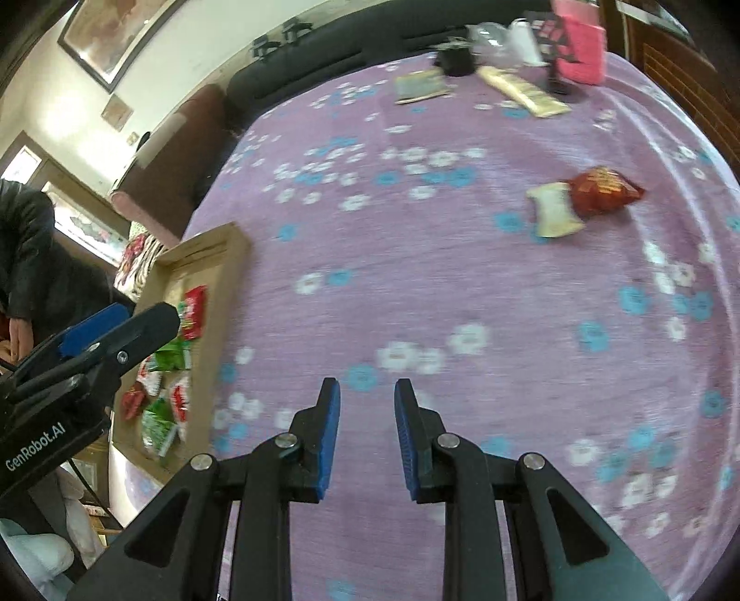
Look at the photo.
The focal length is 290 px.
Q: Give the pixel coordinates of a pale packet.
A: [553, 211]
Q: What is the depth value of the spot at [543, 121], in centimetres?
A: 21.5 cm
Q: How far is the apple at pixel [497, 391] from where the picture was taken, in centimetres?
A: not in view
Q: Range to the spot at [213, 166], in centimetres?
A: 116.3 cm
